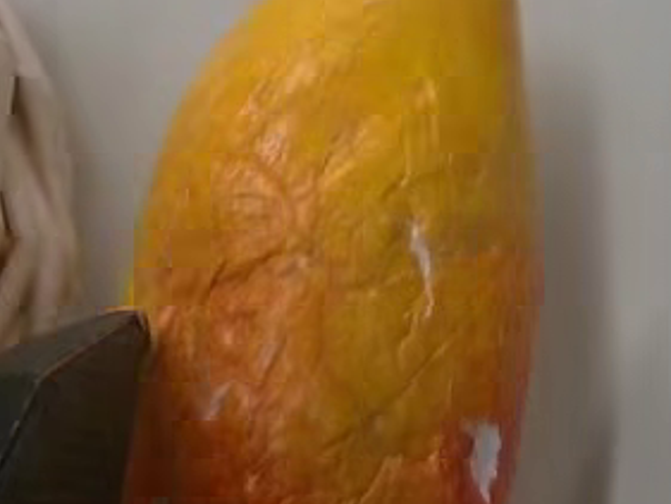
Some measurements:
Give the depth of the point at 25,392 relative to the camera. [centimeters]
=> Around 7.2 cm
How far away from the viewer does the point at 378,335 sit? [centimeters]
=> Around 9.2 cm
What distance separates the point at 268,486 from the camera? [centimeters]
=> Around 9.0 cm
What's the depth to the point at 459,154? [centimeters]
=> Around 10.0 cm
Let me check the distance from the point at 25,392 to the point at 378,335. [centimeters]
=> Around 3.5 cm
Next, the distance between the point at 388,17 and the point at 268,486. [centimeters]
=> Around 5.2 cm
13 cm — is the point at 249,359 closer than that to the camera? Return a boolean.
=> True
